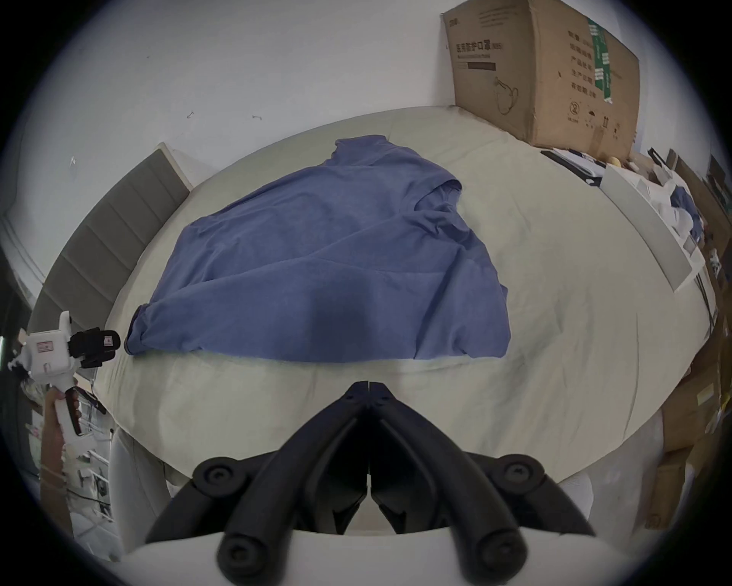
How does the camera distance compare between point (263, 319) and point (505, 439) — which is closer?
point (505, 439)

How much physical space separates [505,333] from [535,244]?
13.0 centimetres

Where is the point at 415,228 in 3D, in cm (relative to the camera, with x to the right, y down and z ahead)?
(5.5, -7.1, 22.8)

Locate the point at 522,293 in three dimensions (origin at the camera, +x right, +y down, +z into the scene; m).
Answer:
(0.151, 0.000, 0.175)

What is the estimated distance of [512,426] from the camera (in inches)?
4.63

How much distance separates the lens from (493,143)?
36.9cm

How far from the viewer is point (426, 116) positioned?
1.869 feet

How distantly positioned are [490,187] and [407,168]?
136 mm

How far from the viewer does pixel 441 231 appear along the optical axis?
224 mm

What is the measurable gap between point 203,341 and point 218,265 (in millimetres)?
142

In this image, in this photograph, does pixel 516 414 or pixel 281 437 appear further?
pixel 281 437

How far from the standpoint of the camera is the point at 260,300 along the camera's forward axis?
0.677 ft

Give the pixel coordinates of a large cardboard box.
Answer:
(550,74)

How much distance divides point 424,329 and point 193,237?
550 mm

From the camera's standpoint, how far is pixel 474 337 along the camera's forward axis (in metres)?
0.160

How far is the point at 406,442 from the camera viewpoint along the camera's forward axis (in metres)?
0.061

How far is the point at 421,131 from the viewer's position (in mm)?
466

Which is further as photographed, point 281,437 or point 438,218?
point 438,218
